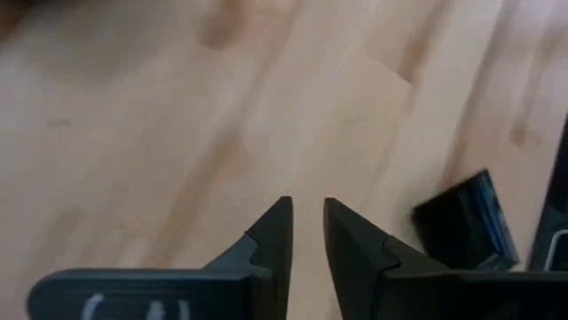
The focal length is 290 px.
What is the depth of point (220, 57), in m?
0.141
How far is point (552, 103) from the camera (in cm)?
22.2
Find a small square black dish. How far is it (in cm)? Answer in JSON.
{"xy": [458, 219], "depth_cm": 16.6}
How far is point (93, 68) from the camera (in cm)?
12.3
